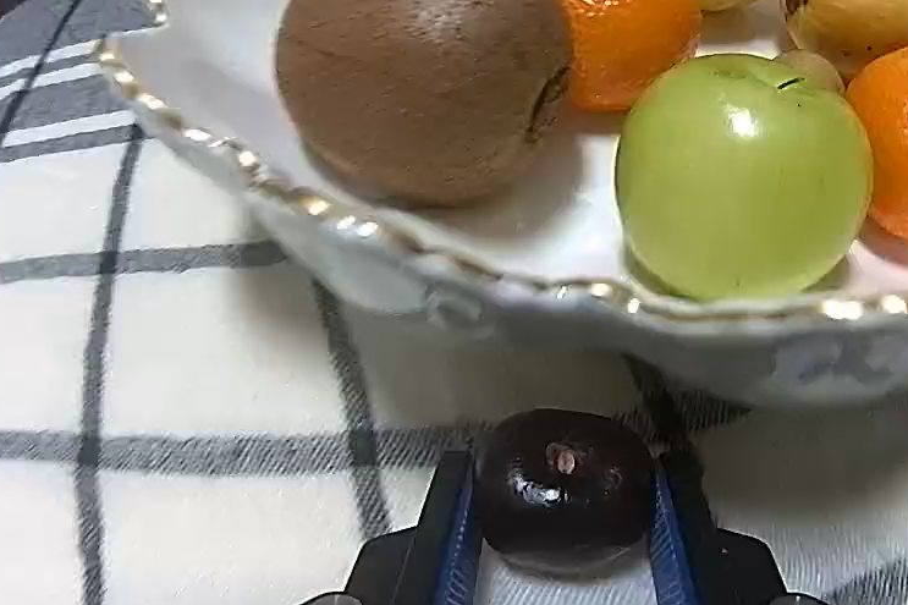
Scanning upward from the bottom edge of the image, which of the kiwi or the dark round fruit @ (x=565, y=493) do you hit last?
The kiwi

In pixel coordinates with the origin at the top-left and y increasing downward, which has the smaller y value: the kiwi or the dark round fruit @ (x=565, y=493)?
The kiwi

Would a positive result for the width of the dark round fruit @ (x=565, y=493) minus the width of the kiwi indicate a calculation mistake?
Yes

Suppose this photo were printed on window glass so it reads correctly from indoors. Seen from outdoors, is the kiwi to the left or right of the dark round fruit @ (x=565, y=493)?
Right

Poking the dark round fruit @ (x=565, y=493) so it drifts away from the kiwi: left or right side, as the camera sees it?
Left

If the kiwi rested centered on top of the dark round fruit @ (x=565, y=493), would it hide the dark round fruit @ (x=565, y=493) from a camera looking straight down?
Yes

